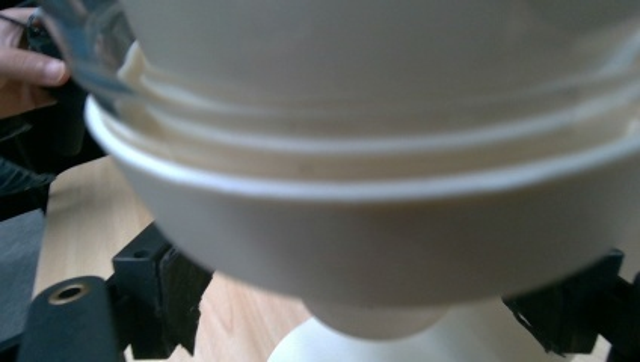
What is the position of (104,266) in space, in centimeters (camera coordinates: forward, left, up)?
(27.5, 18.1, -7.2)

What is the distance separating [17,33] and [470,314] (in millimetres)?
377

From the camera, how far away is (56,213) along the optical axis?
346mm

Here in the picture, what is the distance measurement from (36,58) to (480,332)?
1.204 feet

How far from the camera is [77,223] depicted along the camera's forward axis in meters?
0.325

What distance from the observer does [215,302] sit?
0.235 m

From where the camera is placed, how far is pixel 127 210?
328 millimetres

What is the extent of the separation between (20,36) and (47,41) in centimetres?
1.6

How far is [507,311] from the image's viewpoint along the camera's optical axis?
0.658 feet

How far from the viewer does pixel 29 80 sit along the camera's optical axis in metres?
0.257

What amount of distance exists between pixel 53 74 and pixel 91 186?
164 mm

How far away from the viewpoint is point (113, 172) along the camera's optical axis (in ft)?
1.281

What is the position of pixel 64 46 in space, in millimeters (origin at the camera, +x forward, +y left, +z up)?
(253, 198, 105)

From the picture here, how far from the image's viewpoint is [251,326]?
0.217 metres

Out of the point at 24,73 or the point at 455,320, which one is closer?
the point at 455,320
